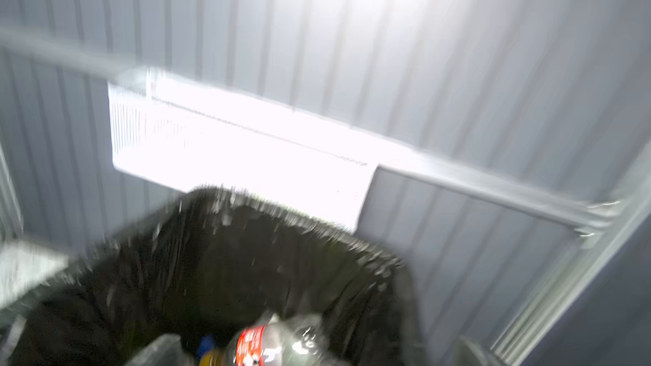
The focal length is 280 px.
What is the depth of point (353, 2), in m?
0.399
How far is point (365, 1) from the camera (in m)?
0.396
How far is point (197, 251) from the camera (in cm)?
39.8
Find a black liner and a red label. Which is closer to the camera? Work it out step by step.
Black liner: at (236, 270), depth ~ 42.4 cm
Red label: at (268, 355), depth ~ 31.9 cm
Comparison: 31.9 < 42.4
Closer to the camera: red label
